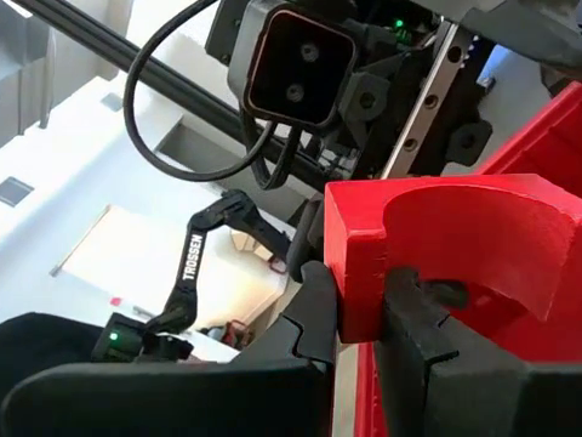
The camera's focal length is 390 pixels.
distance from the arch block near (358,270) to the red arch-shaped block near (468,248) is roughly 2 in
Measured from the camera, the arch block near (358,270) is 3 in away.
Of the red arch-shaped block near (468,248) and point (441,163), the one farther from the camera is point (441,163).
The z-distance from the camera to point (420,129) is 7 in.
Point (514,220) is at a depth of 4 in.
A string stretched from point (441,163) to point (257,78) would measure 4 in.
